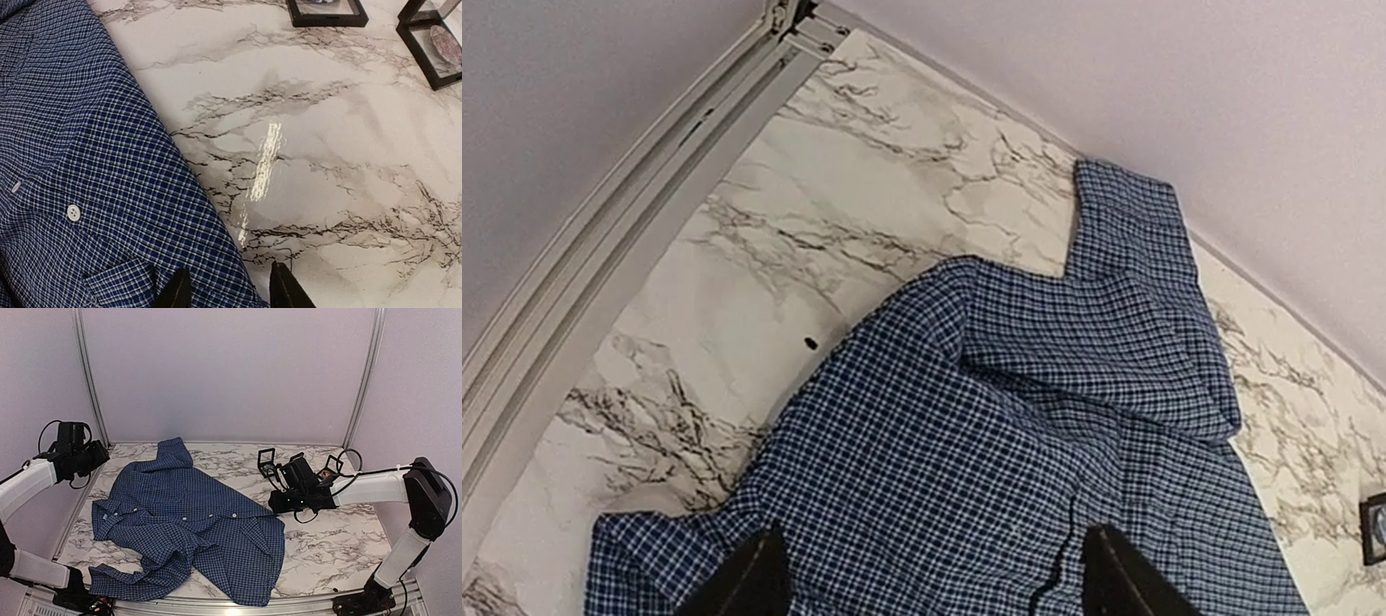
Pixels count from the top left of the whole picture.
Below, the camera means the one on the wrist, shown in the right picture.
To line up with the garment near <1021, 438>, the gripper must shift right.
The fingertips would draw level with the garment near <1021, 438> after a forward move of 15.3 cm.
